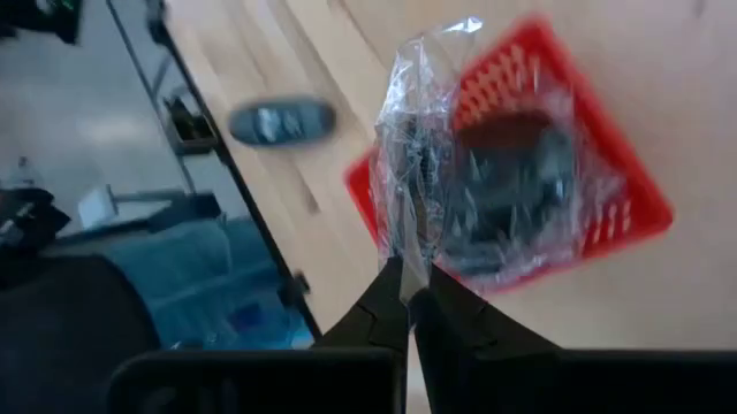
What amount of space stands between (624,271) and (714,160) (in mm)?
71

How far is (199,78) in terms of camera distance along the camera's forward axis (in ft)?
1.521

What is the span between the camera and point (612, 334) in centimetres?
22.1

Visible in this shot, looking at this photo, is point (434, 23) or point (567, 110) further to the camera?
point (434, 23)

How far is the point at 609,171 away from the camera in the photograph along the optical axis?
159 millimetres

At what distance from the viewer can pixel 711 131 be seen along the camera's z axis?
0.177m

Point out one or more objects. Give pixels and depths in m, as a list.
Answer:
- red tray (628, 201): 0.156 m

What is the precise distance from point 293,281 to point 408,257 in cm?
33.5

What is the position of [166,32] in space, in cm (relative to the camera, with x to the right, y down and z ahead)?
(-27.4, -23.9, 49.4)

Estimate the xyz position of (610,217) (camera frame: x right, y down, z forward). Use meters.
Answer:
(0.104, 0.003, 0.161)

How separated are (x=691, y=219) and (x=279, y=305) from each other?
389 mm

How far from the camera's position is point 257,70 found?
1.270ft

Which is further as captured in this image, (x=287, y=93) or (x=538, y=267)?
(x=287, y=93)

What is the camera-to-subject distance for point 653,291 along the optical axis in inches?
8.03

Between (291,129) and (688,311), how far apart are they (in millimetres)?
300

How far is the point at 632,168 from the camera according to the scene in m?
0.156

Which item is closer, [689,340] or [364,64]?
[689,340]

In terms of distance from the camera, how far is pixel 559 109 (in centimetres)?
17.2
